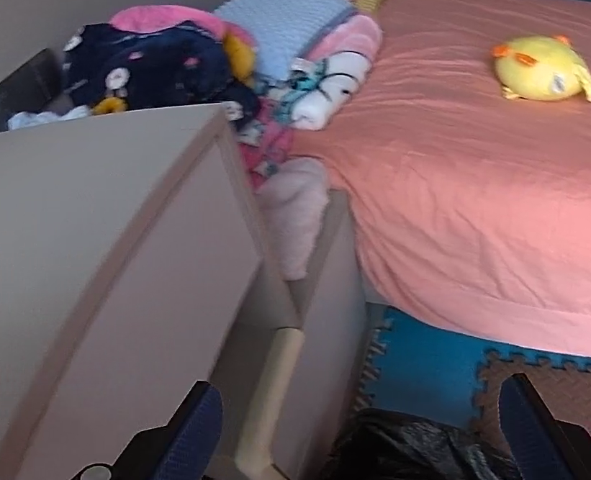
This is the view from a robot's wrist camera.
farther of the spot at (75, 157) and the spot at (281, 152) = The spot at (281, 152).
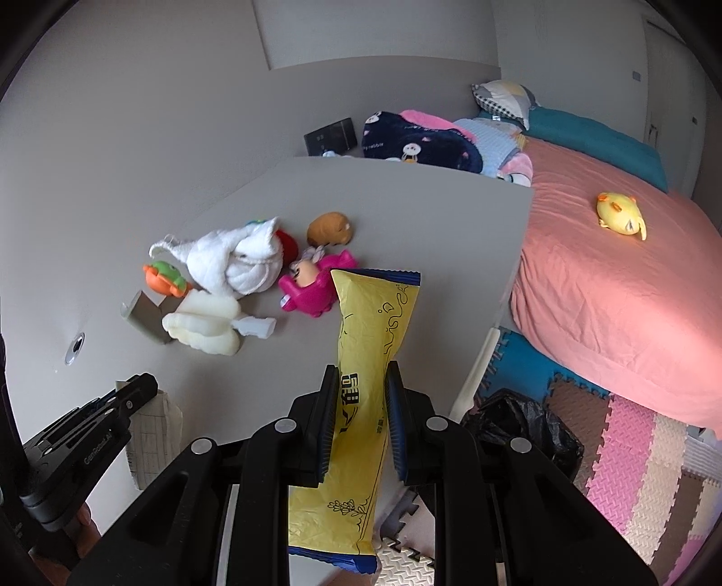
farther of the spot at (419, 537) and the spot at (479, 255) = The spot at (419, 537).
